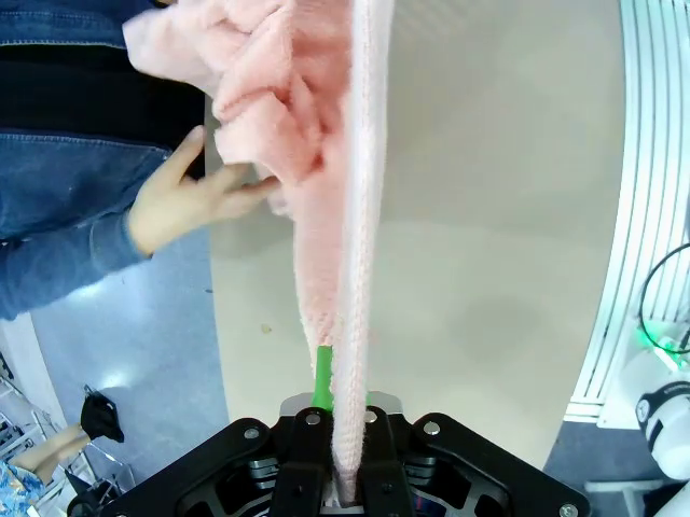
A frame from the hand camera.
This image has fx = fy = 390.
Query: Estimate how far from the lens the spot at (x=279, y=225) is. Measure in metres. Just the number.
Result: 0.568
Query: Give the depth of the spot at (x=605, y=213) relative to the camera. Measure in metres. Just the number.
Result: 0.423
Query: depth of the spot at (x=638, y=101)
Measure in metres. Just the number.
Result: 0.471
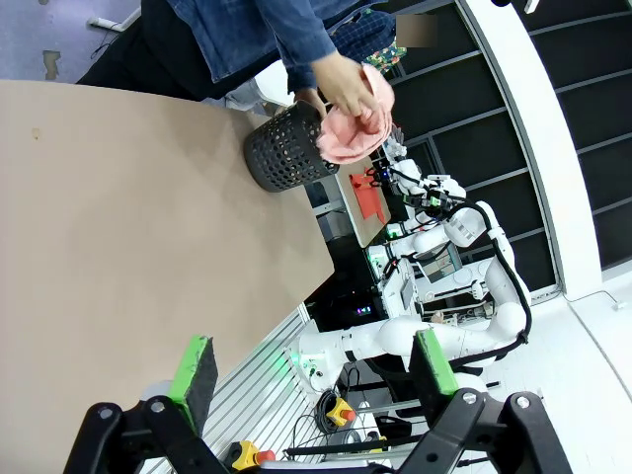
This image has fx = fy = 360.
Query: Estimate how far from the lens the spot at (x=452, y=268) is. Measure in metres. Just the number.
Result: 3.109
Query: Give the depth of the spot at (x=514, y=193) relative to the camera. Measure in metres. Just the number.
Result: 3.832
Query: depth of the spot at (x=226, y=72)
Measure in metres. Just the number.
Result: 0.734
